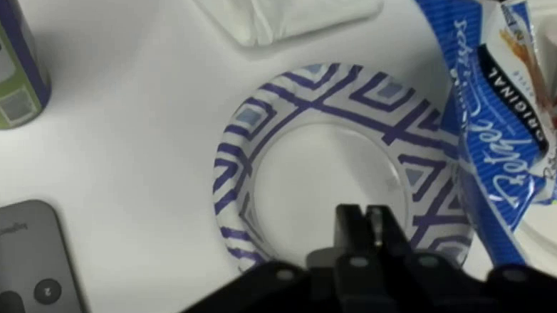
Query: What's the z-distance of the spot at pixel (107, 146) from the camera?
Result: 29.3 centimeters
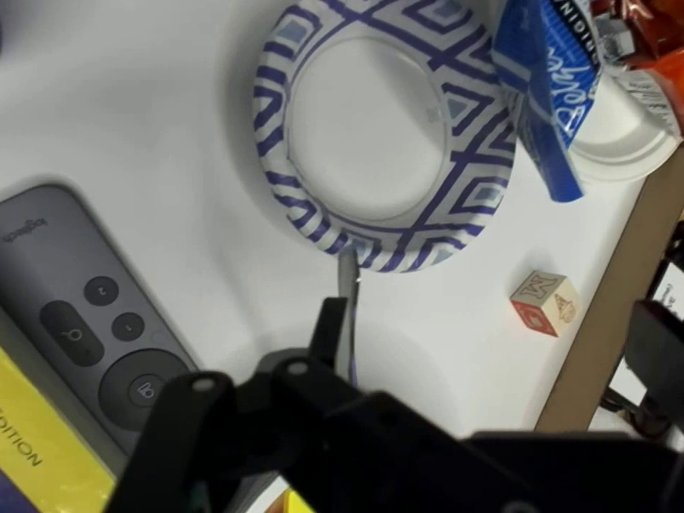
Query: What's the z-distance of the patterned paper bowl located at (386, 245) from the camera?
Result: 26.7 centimeters
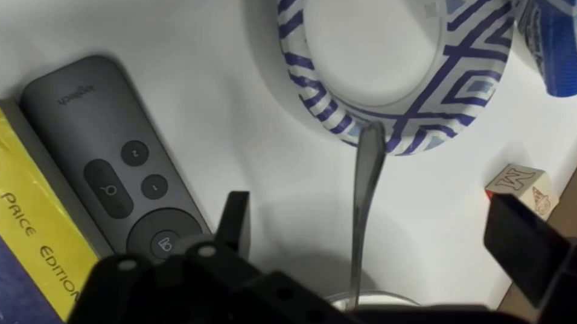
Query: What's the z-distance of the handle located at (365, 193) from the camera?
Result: 16.9 centimeters
